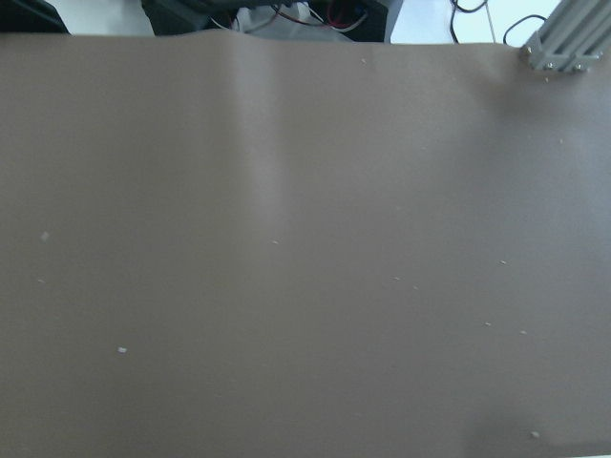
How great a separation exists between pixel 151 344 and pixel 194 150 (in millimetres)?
178

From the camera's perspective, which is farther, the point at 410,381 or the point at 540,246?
the point at 540,246

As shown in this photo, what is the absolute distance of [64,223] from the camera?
0.384 m

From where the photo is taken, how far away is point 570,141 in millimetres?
451

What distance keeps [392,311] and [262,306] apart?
112mm

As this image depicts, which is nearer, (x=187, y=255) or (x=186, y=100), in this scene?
(x=187, y=255)

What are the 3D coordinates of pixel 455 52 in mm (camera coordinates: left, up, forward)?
(-161, 194, 478)

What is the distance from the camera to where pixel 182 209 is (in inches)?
15.61

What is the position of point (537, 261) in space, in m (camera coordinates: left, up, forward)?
(-0.212, -0.028, 0.407)

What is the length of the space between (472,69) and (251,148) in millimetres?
251

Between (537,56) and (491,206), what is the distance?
190 millimetres

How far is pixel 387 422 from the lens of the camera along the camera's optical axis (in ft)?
1.157

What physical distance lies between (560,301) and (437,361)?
0.128 meters

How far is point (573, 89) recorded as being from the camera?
18.59 inches

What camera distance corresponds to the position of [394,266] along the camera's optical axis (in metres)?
0.394

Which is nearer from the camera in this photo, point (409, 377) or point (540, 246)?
point (409, 377)

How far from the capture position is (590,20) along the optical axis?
432 mm

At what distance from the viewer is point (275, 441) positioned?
0.342 meters

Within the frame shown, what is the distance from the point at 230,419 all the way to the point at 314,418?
65 mm

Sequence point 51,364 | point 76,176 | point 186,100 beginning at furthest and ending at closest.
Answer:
1. point 186,100
2. point 76,176
3. point 51,364

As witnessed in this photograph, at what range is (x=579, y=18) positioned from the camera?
1.425 ft

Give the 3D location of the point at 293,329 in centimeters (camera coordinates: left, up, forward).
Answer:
(1.0, -8.2, 37.0)

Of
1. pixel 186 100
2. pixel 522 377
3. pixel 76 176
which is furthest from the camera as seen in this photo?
pixel 186 100
